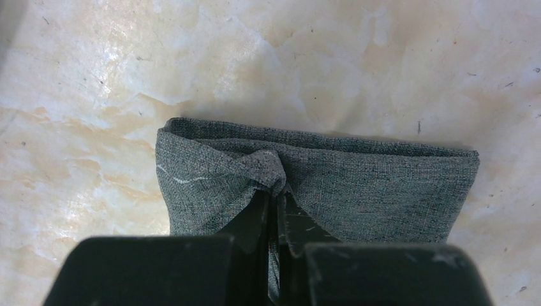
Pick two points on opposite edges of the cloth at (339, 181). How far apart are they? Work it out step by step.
True size ≈ 17.1 cm
Edge pixels: (158, 175), (470, 187)
Size in pixels = √((470 - 158)² + (187 - 175)²) = 312 px
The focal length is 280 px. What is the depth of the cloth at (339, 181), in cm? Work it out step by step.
Depth = focal length × true size / size in pixels = 280 × 17.1 / 312 = 15.3 cm
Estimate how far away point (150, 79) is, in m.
0.136
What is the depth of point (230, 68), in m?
0.133
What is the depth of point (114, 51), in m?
0.131
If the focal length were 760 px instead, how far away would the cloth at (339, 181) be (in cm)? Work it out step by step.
Depth = focal length × true size / size in pixels = 760 × 17.1 / 312 = 41.7 cm
